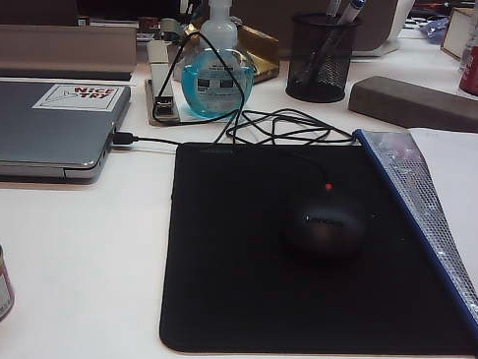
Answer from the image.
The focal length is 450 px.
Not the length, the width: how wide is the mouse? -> 2.3 inches.
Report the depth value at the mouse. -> 12.8 inches.
